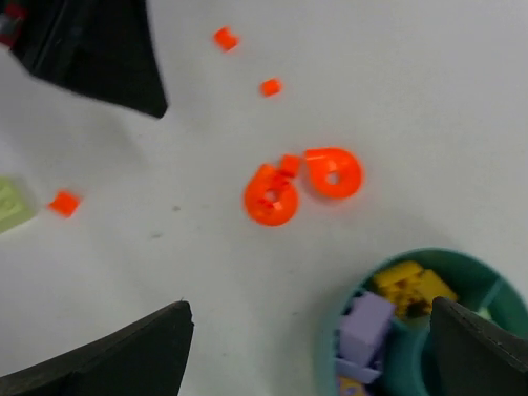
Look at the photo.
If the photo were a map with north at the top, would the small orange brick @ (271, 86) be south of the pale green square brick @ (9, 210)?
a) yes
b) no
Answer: b
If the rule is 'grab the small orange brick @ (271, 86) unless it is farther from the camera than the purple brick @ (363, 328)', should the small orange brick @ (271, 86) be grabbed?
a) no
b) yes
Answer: a
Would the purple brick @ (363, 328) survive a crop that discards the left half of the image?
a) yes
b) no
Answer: a
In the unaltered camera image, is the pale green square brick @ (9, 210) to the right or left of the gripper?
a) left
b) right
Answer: a
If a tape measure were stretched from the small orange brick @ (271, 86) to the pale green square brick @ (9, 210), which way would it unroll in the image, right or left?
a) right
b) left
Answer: b
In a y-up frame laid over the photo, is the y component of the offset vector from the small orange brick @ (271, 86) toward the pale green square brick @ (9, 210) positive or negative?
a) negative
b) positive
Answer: a
